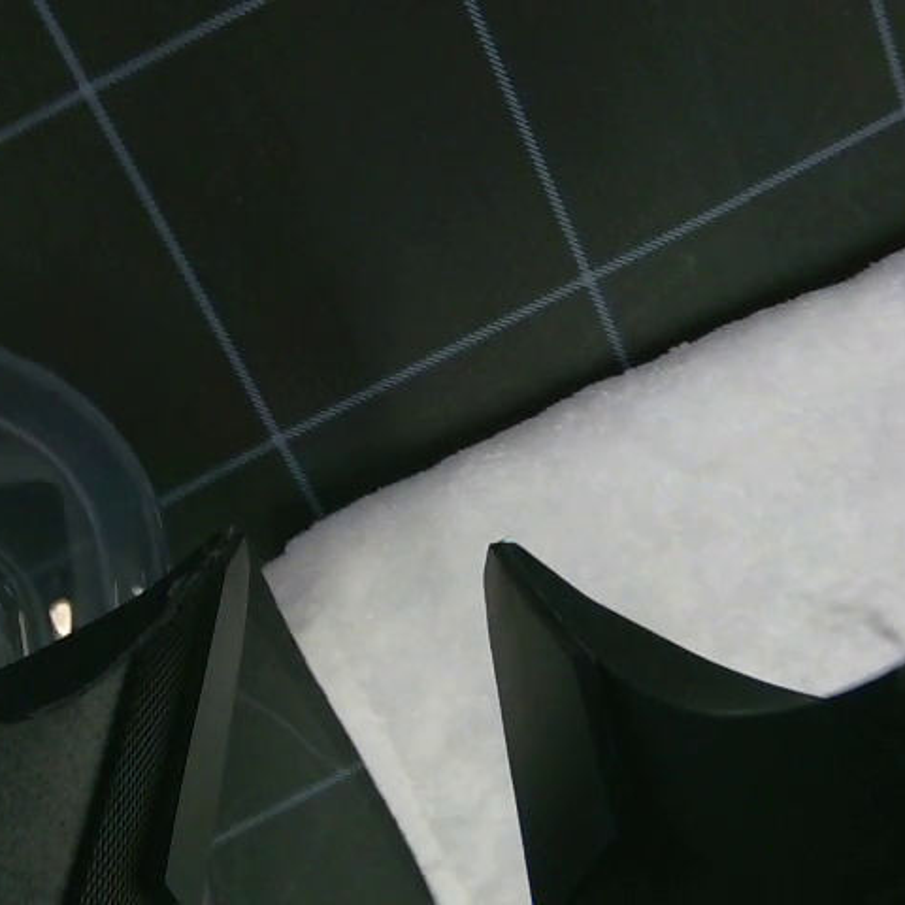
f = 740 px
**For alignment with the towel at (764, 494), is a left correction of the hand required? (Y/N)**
N

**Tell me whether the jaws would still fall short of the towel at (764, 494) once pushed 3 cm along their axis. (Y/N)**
Y

